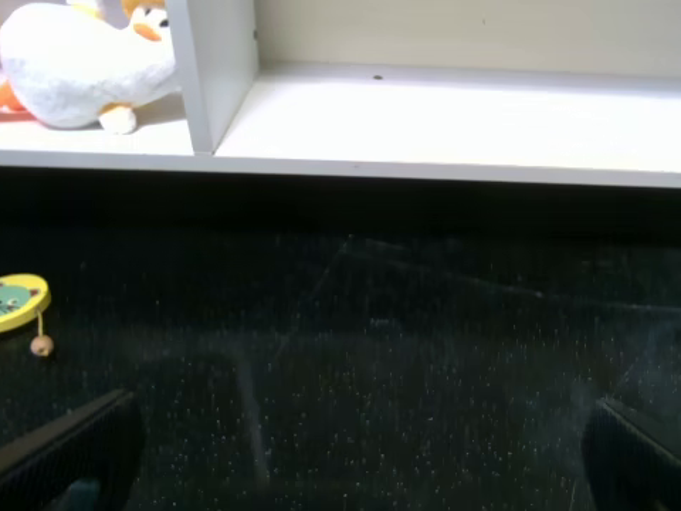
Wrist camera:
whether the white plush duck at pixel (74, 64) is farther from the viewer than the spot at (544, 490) Yes.
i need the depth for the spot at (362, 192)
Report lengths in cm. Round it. 44 cm.
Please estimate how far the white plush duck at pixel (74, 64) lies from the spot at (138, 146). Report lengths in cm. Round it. 6 cm.
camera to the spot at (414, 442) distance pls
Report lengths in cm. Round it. 24 cm.
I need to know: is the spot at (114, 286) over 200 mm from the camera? Yes.
